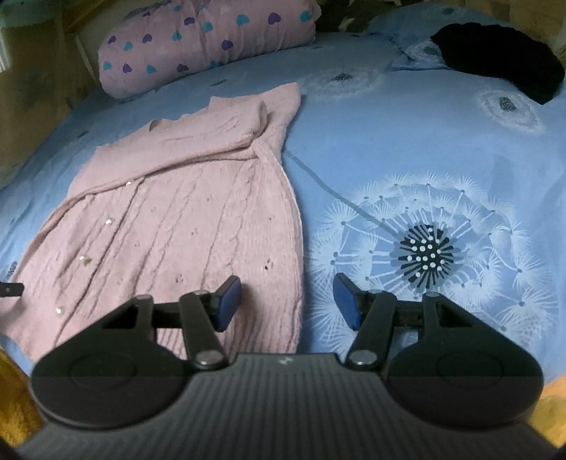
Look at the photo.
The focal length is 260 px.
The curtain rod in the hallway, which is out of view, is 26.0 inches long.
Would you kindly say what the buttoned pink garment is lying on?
It is lying on blue bedding with a dandelion-like pattern.
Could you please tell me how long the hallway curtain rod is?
The hallway curtain rod is 26.0 inches long.
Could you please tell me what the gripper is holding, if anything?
The gripper doesn't appear to be holding anything.
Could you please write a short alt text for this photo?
A robot gripper faces a bed with a folded pink garment laid out on it.
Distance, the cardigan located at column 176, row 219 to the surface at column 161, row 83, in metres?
~0.876 metres
